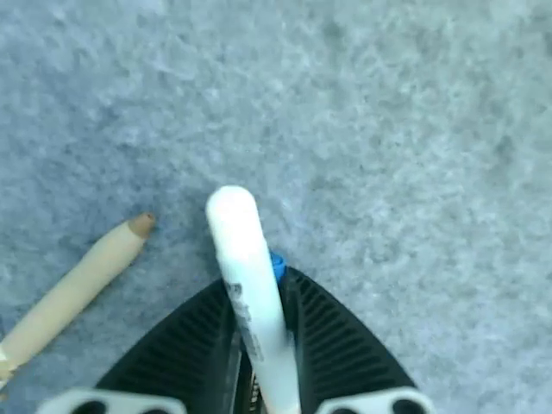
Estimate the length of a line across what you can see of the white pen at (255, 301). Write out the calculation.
Real size: about 1.3 cm
Edge pixels: (233, 308), (278, 295)
Size in the image = sqrt((278 - 233)^2 + (308 - 295)^2) = 47 px
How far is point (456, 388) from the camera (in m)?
0.137
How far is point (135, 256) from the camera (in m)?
0.119
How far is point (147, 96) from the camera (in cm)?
10.2
